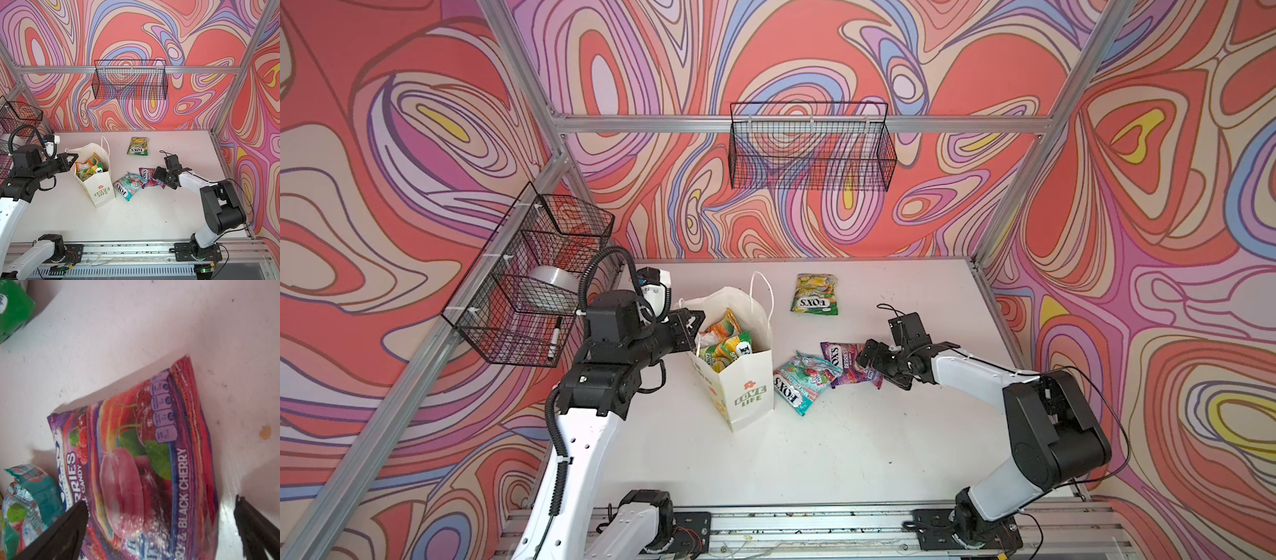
The gripper is lined up with the purple snack at pixel (144, 461) once it moves one centimetre to the left and three centimetres up.
